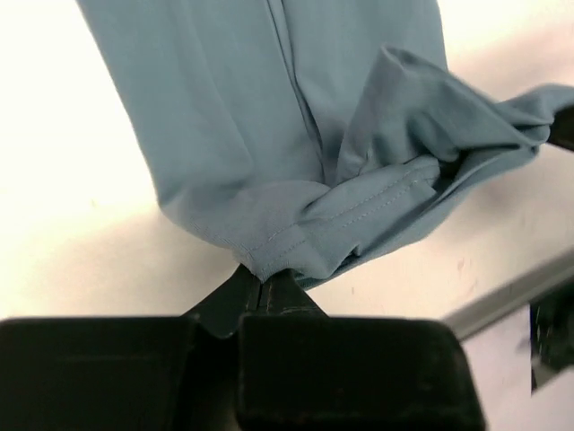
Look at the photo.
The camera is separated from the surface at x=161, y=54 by 21cm.
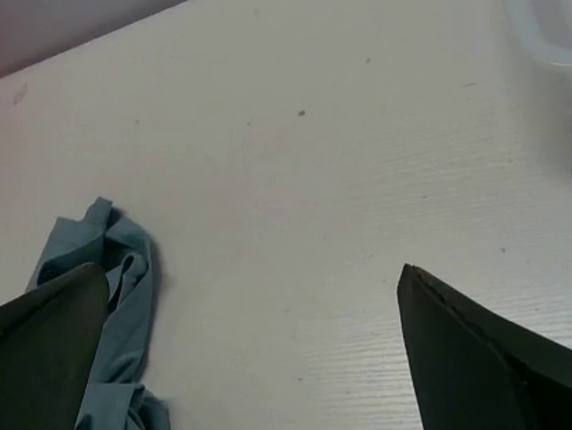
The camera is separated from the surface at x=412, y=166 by 42cm.
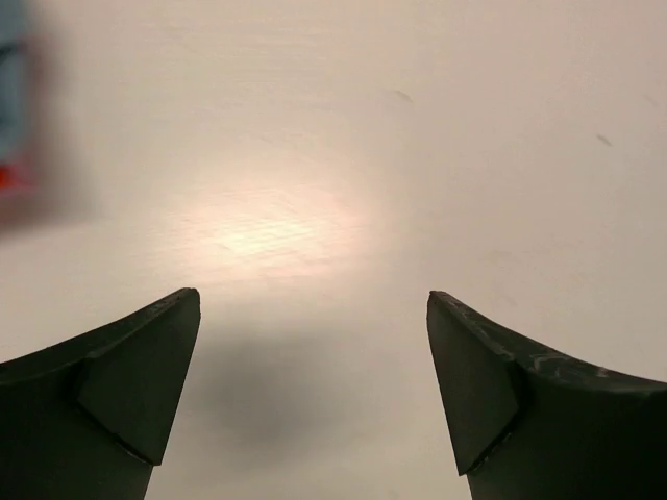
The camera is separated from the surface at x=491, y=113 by 37cm.
